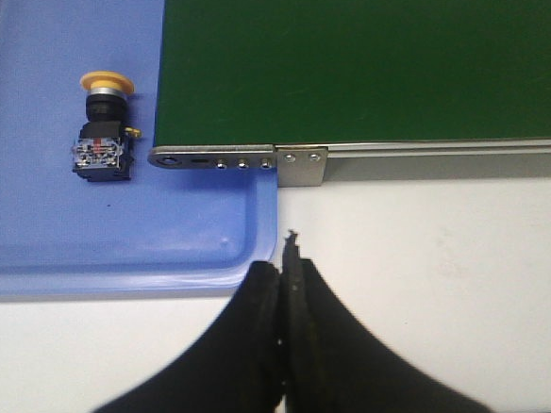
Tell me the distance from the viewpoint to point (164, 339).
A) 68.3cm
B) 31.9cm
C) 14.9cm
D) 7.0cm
B)
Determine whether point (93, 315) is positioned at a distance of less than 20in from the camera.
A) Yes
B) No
A)
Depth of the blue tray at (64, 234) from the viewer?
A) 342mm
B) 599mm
A)
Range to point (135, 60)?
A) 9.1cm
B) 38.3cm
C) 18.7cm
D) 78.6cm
B)
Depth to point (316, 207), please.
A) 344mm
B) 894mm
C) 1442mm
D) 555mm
A)
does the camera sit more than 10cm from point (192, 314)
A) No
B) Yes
B)
